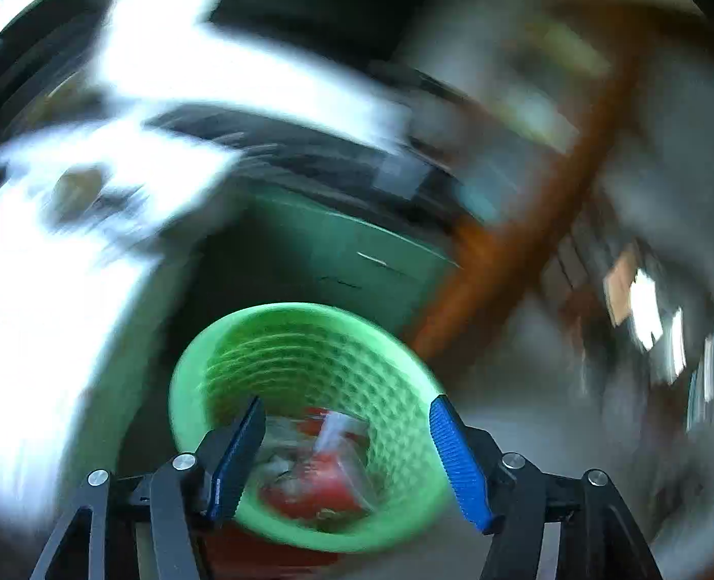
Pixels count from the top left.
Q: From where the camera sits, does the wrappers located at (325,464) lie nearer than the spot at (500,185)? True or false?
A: True.
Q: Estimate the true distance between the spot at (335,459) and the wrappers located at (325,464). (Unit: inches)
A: About 0.4 inches.
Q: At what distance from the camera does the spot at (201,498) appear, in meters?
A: About 0.061 meters.
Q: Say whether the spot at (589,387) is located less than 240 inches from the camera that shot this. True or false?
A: True.
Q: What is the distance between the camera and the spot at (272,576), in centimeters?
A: About 34.3 centimeters.
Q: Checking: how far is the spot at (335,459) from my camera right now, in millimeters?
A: About 285 millimeters.
